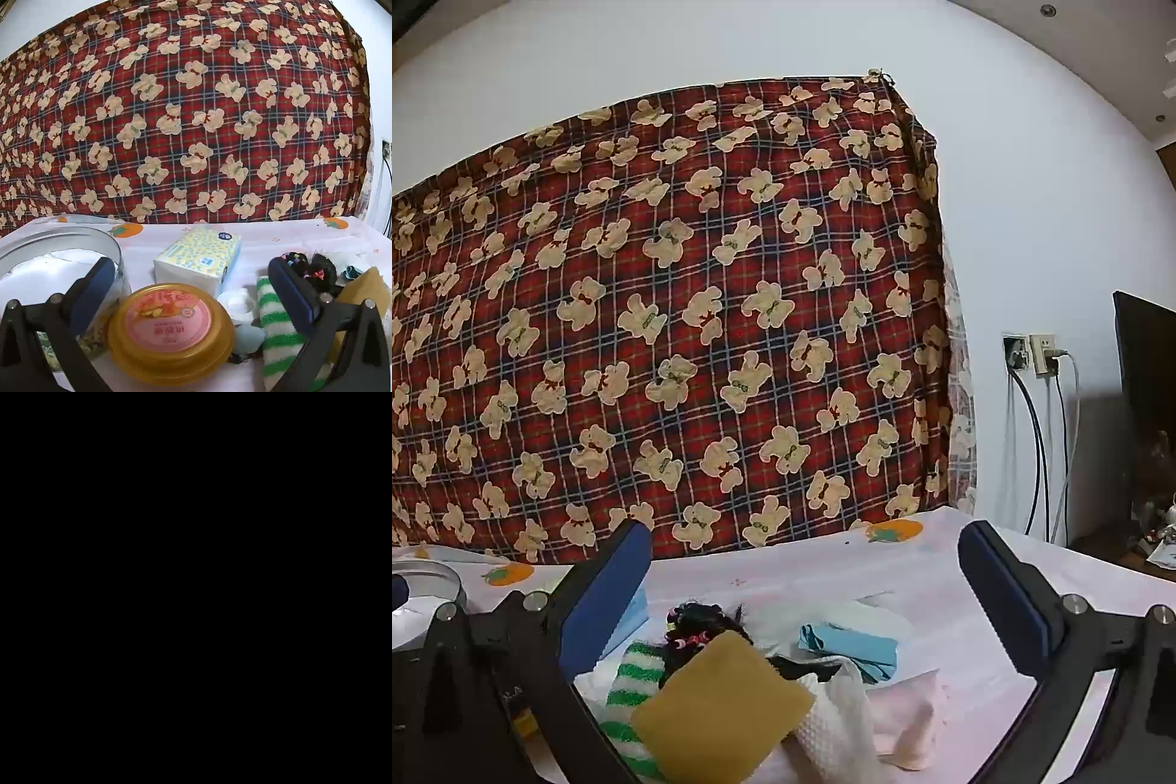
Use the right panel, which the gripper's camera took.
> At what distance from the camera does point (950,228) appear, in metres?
~0.642 meters
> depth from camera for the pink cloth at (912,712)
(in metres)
~0.128 meters
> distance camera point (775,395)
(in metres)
~0.530 meters
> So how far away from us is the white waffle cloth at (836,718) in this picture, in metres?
~0.122 meters
